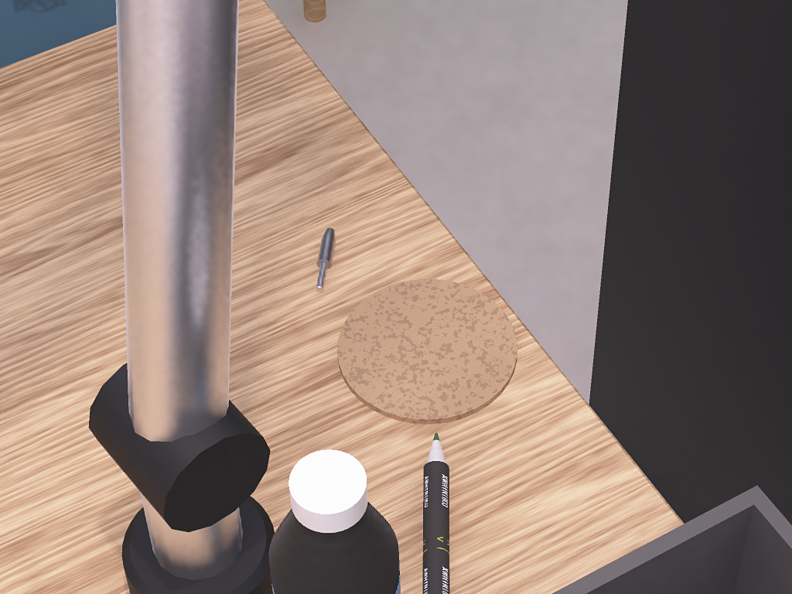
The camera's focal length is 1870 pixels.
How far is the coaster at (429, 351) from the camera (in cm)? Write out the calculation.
Physical size ≈ 9.3 cm
Edges: (337, 351), (517, 351)
Size in pixels = 517 − 337 = 180 px
Distance from the camera = focal length × physical size / size in pixels = 1870 × 9.3 / 180 = 96.6 cm
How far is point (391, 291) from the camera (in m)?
0.992
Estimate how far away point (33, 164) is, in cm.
106.5
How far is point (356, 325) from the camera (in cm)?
97.8
